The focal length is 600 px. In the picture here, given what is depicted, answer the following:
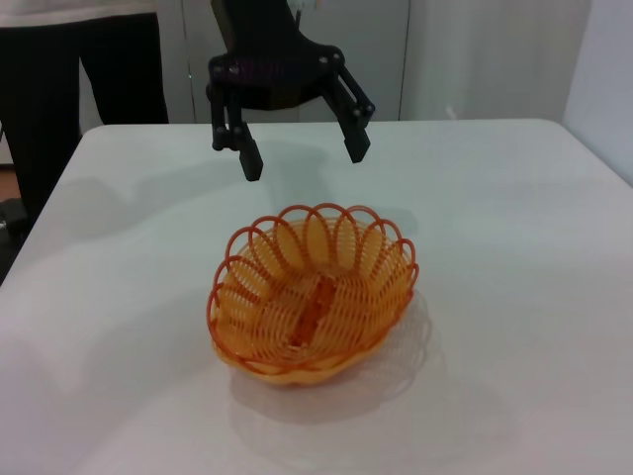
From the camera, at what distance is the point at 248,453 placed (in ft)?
1.174

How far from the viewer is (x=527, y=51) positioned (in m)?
0.971

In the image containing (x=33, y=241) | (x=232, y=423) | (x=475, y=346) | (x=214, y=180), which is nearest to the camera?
(x=232, y=423)

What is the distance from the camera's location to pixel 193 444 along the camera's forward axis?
361 mm

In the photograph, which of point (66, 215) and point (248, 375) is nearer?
point (248, 375)

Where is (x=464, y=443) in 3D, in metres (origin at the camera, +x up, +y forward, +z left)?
(-0.126, 0.373, -0.087)

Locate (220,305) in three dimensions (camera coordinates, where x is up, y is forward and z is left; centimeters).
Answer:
(-4.7, 43.0, 7.4)

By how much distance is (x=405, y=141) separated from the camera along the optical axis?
2.468 feet

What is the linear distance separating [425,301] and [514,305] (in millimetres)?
73

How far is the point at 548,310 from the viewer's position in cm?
48.8

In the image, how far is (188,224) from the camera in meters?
0.563

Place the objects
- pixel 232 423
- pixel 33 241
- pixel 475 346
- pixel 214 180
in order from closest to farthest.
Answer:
1. pixel 232 423
2. pixel 475 346
3. pixel 33 241
4. pixel 214 180

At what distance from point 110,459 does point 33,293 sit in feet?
0.588

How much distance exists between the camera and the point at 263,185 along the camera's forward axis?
2.081ft

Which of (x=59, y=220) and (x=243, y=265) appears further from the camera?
(x=59, y=220)

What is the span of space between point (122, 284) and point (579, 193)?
48.3 cm

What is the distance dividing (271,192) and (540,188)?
0.973 feet

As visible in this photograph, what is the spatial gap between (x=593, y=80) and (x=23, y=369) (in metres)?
0.708

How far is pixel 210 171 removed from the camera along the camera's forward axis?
25.71 inches

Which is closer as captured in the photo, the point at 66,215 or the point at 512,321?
the point at 512,321

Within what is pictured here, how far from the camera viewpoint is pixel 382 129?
778mm

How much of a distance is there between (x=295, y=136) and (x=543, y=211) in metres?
0.306

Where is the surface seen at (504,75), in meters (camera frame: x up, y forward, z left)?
(0.291, 1.070, -0.322)
